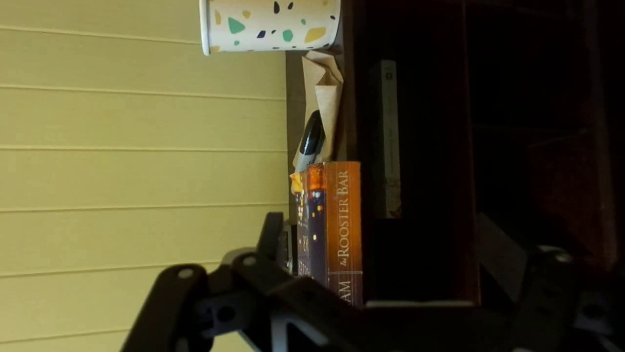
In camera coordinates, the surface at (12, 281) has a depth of 45.3 centimetres.
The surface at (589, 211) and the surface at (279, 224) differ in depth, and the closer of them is the surface at (279, 224).
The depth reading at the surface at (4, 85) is 46.8 centimetres.
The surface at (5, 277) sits 45.2 centimetres from the camera.
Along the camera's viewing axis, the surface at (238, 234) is 53.2 centimetres out.
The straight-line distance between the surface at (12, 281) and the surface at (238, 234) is 28.4 centimetres.
